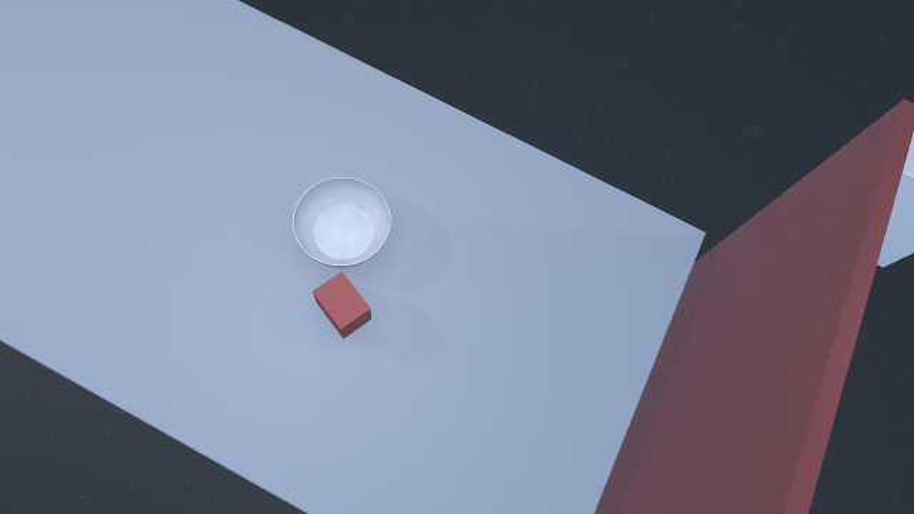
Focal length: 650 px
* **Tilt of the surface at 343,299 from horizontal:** 0 degrees
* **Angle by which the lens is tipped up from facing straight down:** 21 degrees
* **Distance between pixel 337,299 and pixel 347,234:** 13.9 centimetres
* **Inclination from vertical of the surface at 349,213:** 90 degrees
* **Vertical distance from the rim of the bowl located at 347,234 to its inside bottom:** 4.5 centimetres
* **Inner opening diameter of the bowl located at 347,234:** 14.9 centimetres
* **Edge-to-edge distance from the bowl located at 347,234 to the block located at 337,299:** 1.3 centimetres
